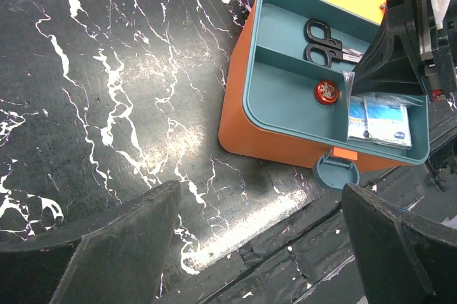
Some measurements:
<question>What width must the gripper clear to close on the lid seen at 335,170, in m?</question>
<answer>About 0.034 meters</answer>
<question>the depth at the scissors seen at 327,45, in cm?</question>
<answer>About 30.4 centimeters</answer>
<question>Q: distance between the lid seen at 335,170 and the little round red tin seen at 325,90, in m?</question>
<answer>About 0.086 meters</answer>
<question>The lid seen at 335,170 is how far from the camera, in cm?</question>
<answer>About 26.6 centimeters</answer>
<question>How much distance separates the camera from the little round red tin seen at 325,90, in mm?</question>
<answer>About 287 millimeters</answer>
